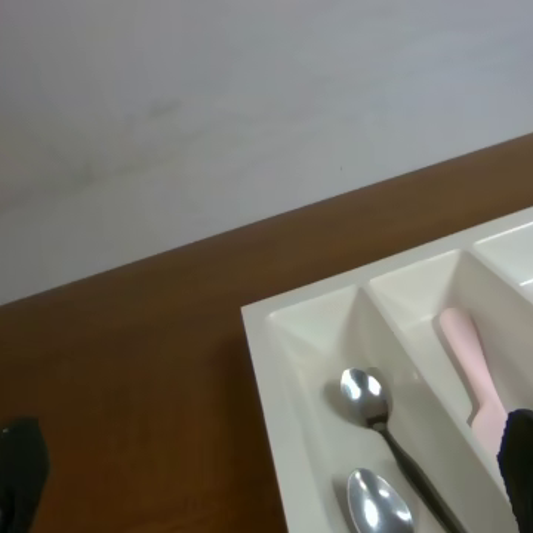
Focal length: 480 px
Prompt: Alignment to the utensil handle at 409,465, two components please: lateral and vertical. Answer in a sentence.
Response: The alignment correction needed for the utensil handle at 409,465 in the tool frame is 7.5 centimetres to the right and 14.8 centimetres down.

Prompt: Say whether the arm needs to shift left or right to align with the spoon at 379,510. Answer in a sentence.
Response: To grasp the spoon at 379,510, the jaws have to slide right.

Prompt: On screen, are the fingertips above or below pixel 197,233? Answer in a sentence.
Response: In the image, the fingertips are below pixel 197,233.

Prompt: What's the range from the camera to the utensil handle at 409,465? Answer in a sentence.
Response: The utensil handle at 409,465 has a depth from the camera of 27.1 centimetres.

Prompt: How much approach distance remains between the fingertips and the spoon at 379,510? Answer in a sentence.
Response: Along the tool axis, the spoon at 379,510 sits beyond the tool tip by 8.9 centimetres.

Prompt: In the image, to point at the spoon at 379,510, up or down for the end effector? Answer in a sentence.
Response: In my own camera frame, to point at the spoon at 379,510 I have to go down.

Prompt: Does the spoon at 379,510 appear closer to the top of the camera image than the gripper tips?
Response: No.

